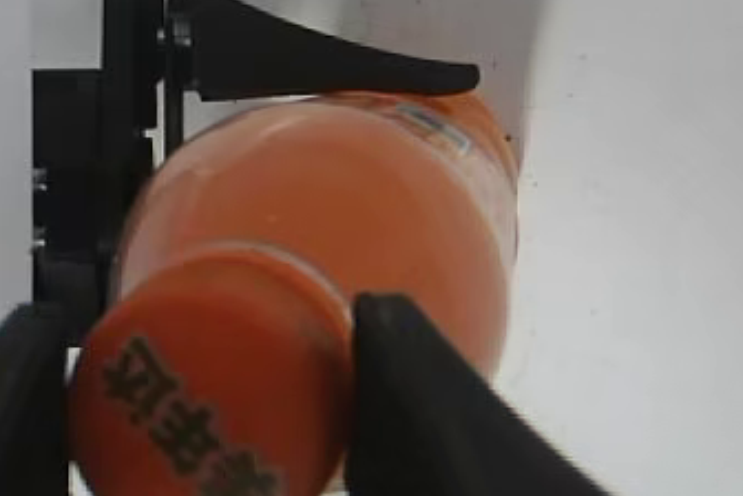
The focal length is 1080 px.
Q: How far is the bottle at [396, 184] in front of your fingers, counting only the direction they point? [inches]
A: Still 1.4 inches.
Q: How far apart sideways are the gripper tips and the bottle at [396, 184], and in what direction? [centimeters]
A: About 2.6 centimeters right.
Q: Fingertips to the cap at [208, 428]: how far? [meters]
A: That's about 0.013 meters.
